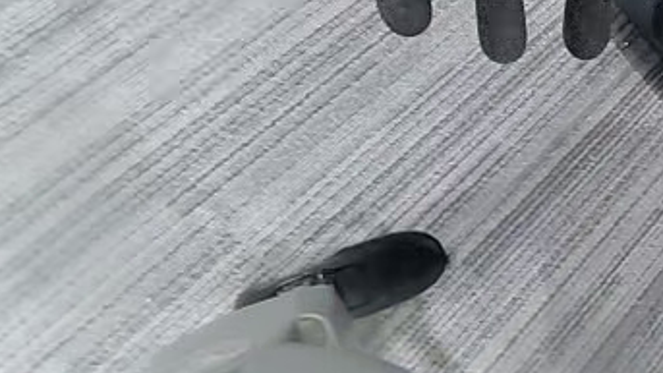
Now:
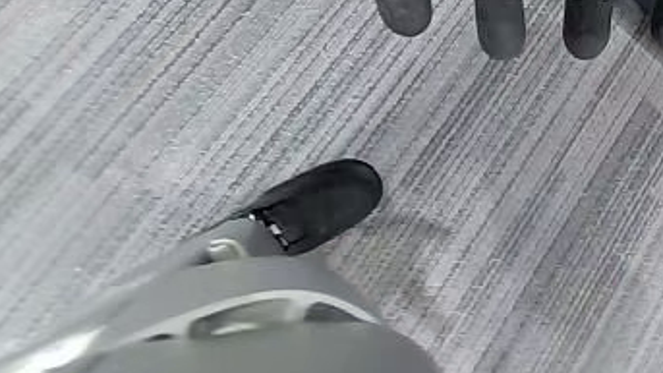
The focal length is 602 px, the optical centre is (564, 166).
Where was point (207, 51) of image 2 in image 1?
[313, 112]
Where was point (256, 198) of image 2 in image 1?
[326, 256]
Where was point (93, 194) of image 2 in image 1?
[180, 229]
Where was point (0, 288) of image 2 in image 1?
[73, 306]
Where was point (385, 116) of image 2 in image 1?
[460, 195]
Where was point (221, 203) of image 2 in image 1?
[293, 257]
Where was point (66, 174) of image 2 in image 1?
[159, 208]
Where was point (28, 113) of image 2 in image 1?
[140, 144]
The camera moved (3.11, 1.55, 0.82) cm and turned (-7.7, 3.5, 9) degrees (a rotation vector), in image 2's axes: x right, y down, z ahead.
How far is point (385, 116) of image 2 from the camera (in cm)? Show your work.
Same point in image 1: (460, 195)
Lens distortion: small
Corrected for the turn = (460, 195) rotated by (7.7, -3.5, -9) degrees = (421, 133)
Parallax in x = 421 - 385 = 36 px
Pixels from centre = 421 - 564 = -143 px
Depth = (focal length · move right - pixels from centre · move ahead) / parallax = (602 · 3.11 - (-143) · 0.82) / 36 = (1872.22 - (-117.26)) / 36 = 1989.48 / 36 = 55.3 cm
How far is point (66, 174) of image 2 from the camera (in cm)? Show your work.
Same point in image 1: (159, 208)
Lens distortion: small
Corrected for the turn = (159, 208) rotated by (7.7, -3.5, -9) degrees = (113, 196)
Parallax in x = 113 - 66 = 47 px
Pixels from centre = 113 - 564 = -451 px
Depth = (focal length · move right - pixels from centre · move ahead) / parallax = (602 · 3.11 - (-451) · 0.82) / 47 = (1872.22 - (-369.82)) / 47 = 2242.04 / 47 = 47.7 cm
